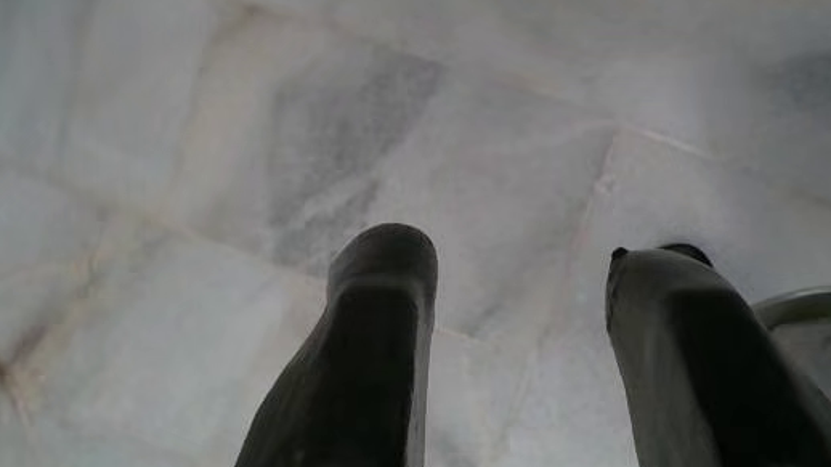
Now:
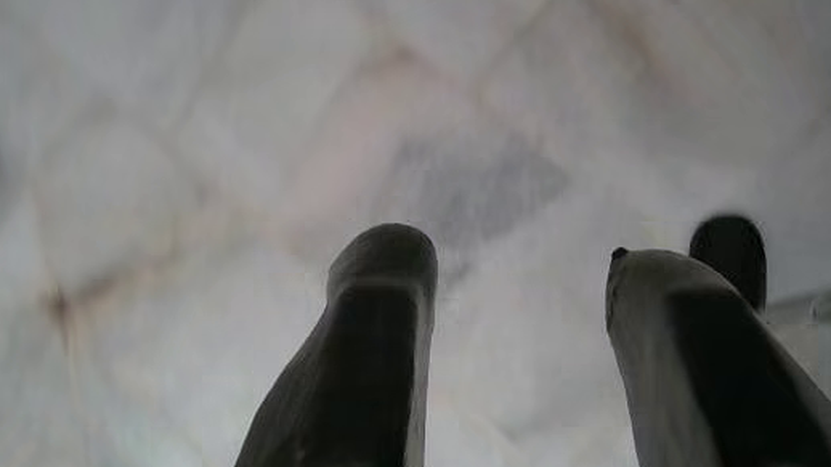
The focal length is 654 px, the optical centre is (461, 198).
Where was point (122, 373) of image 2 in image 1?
[79, 412]
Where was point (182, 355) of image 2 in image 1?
[131, 373]
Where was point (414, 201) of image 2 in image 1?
[303, 143]
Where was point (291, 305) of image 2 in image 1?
[219, 286]
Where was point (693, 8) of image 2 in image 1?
out of view
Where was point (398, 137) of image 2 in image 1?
[268, 88]
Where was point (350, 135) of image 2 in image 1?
[223, 103]
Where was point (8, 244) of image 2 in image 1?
out of view
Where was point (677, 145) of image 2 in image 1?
[530, 2]
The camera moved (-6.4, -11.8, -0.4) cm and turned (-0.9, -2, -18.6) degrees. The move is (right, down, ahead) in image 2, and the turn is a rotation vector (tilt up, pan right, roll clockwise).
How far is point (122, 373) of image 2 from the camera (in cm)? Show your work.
Same point in image 1: (79, 412)
Lens distortion: small
Without the rotation = (79, 412) rotated by (0.9, 2, 18.6) degrees = (65, 271)
Parallax in y = 271 − 373 = -102 px
Pixels from centre = 271 − 198 = 73 px
Depth = (focal length × move down − pixels from centre × move ahead) ÷ parallax = (654 × (-11.8) − 73 × (-0.4)) ÷ (-102) = (-7717.2 − (-29.2)) ÷ (-102) = -7688 ÷ (-102) = 75.4 cm
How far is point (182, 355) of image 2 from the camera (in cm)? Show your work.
Same point in image 1: (131, 373)
Lens distortion: small
Without the rotation = (131, 373) rotated by (0.9, 2, 18.6) degrees = (124, 251)
Parallax in y = 251 − 355 = -104 px
Pixels from centre = 251 − 198 = 53 px
Depth = (focal length × move down − pixels from centre × move ahead) ÷ parallax = (654 × (-11.8) − 53 × (-0.4)) ÷ (-104) = (-7717.2 − (-21.2)) ÷ (-104) = -7696 ÷ (-104) = 74.0 cm
